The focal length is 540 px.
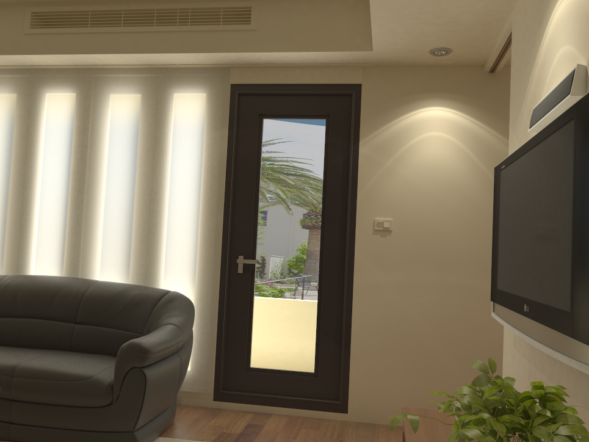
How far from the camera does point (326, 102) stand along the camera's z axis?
161 inches

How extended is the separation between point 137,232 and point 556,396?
3524 millimetres

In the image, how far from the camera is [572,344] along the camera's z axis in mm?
1550

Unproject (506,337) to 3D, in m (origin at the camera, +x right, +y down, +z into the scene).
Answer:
(1.11, 0.61, 2.84)

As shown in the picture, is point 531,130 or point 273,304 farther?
point 273,304

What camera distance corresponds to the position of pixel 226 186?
13.6 ft

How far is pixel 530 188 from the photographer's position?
6.63 ft

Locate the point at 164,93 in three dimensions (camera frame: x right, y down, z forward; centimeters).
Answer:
(-102, -100, 426)

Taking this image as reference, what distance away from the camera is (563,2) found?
2.08 meters

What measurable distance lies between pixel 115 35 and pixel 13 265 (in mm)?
2013

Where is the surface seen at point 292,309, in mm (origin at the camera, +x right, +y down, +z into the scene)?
(-18, 662, 4067)

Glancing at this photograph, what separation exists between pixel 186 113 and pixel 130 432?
233cm

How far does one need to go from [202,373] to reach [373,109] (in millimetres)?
2346

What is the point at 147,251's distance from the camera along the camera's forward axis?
421cm

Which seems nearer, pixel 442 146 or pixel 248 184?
pixel 442 146

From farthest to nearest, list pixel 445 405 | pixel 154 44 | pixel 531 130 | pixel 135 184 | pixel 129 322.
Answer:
pixel 135 184 > pixel 154 44 > pixel 129 322 > pixel 531 130 > pixel 445 405

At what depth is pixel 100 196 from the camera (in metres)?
4.30

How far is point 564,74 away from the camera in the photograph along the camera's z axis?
203cm

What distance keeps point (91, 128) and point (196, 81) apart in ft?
3.09

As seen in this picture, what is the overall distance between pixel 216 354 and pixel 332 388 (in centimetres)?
90

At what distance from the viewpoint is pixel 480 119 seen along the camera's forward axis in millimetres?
3860

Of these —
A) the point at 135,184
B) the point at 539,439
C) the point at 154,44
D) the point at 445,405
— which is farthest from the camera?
the point at 135,184
